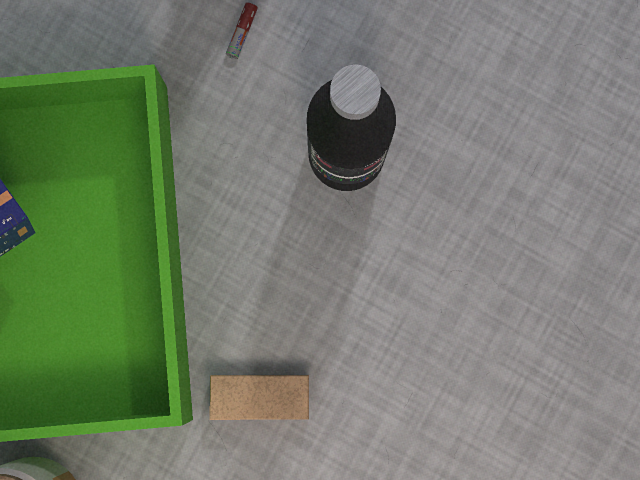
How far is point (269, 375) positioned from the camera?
3.023 ft

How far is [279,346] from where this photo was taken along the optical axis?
94.4 centimetres

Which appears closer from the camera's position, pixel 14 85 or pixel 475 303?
pixel 14 85

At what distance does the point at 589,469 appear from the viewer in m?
0.94

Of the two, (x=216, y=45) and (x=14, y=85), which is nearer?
(x=14, y=85)

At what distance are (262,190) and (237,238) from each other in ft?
0.14

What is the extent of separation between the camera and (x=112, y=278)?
37.25 inches

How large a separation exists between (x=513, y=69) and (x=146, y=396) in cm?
38.2

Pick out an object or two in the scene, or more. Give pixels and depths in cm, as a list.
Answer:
- box (259, 397): 91.9 cm

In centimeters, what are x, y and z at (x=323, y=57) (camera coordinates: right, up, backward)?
(0.3, 14.4, -96.6)

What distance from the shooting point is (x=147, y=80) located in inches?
34.94

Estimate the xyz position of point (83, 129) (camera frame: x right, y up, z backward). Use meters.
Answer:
(-0.184, 0.086, -0.957)

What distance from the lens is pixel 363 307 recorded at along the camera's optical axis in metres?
0.95

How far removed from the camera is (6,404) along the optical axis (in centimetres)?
93.7

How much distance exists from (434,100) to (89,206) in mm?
281

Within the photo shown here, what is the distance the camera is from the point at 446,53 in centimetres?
96.6

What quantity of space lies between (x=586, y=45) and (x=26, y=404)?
0.52 meters
